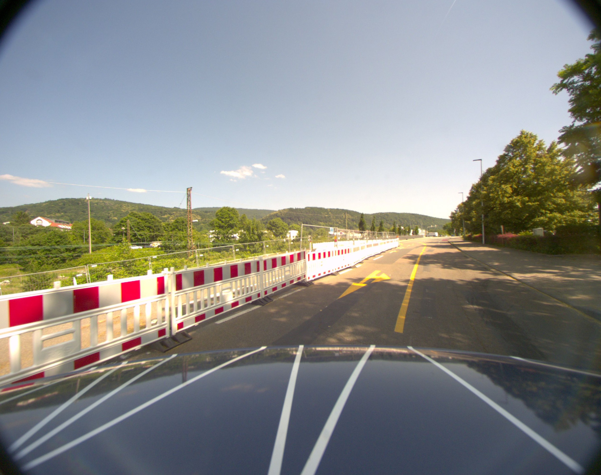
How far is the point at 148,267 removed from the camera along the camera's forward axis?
2043cm

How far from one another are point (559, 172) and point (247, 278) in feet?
94.2

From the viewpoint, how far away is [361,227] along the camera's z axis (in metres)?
40.5

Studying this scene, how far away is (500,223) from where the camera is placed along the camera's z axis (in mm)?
22134

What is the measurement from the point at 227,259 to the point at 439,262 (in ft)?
70.5

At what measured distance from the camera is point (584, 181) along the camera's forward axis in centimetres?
1051

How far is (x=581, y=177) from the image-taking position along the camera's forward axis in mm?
10287

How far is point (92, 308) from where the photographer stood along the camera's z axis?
233 centimetres

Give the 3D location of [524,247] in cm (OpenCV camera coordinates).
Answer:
(1612, 56, 1530)

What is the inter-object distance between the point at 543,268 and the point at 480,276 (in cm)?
337

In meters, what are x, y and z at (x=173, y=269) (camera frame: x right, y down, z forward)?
(-13.13, 3.01, 21.59)

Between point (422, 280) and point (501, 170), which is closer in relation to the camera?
point (422, 280)

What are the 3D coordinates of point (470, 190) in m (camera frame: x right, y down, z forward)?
(28.32, -8.32, 35.45)

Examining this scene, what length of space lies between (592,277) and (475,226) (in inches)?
1238

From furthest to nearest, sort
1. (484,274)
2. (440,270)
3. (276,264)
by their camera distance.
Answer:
(440,270) → (484,274) → (276,264)

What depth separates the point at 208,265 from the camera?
23572 mm

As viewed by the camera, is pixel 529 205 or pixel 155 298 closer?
pixel 155 298

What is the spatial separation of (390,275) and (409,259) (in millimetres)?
6176

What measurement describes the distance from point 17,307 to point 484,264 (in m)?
28.1

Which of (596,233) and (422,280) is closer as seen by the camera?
(422,280)

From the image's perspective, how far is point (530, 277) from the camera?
7.75 meters

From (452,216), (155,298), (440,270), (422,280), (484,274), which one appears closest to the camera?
(155,298)

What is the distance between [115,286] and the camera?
55.5 ft
